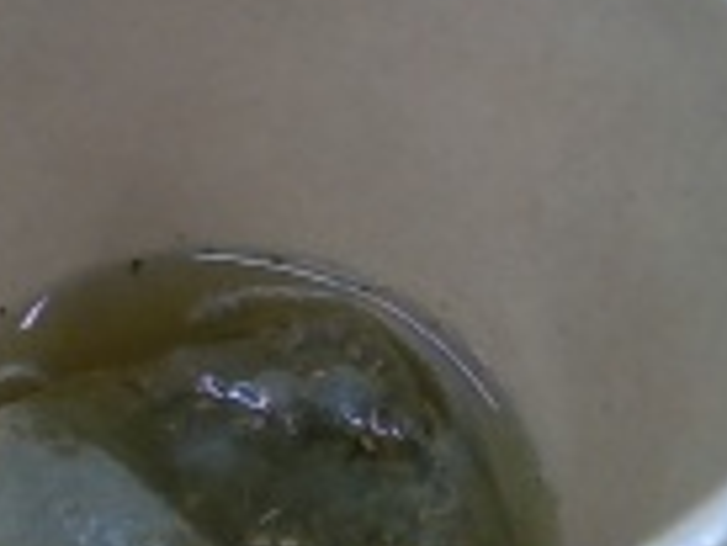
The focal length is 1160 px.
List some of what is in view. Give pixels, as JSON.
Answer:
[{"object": "sodden tea bag", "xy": [156, 511]}]

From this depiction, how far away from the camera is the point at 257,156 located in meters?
0.112

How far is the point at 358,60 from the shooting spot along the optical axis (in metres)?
0.100

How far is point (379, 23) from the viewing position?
0.097 metres

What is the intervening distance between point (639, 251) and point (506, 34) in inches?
0.76

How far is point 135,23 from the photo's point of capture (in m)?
0.096

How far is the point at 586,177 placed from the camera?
0.307 ft

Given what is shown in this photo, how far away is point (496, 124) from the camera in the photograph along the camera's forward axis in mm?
98

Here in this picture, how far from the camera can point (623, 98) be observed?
88 millimetres

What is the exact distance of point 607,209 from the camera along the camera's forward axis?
9.3 centimetres

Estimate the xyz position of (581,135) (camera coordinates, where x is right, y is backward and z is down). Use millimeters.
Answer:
(16, -92, -11)

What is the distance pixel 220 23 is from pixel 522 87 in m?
0.025

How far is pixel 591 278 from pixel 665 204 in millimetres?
11

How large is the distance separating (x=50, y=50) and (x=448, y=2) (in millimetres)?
33

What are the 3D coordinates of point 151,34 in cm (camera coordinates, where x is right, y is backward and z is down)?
(-1.8, -9.7, -2.0)
